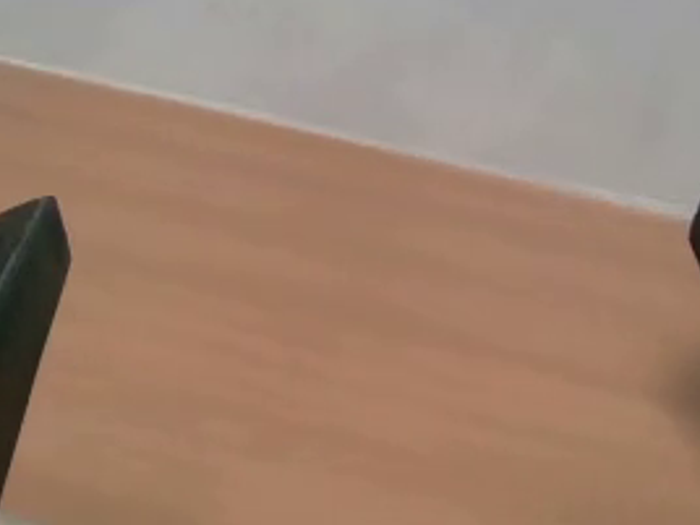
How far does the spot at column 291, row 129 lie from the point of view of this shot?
37.0in
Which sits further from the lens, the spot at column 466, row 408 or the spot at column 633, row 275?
the spot at column 633, row 275
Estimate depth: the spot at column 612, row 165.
36.2in
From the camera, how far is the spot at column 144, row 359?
22.4in
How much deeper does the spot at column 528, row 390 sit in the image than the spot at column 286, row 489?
5.1in
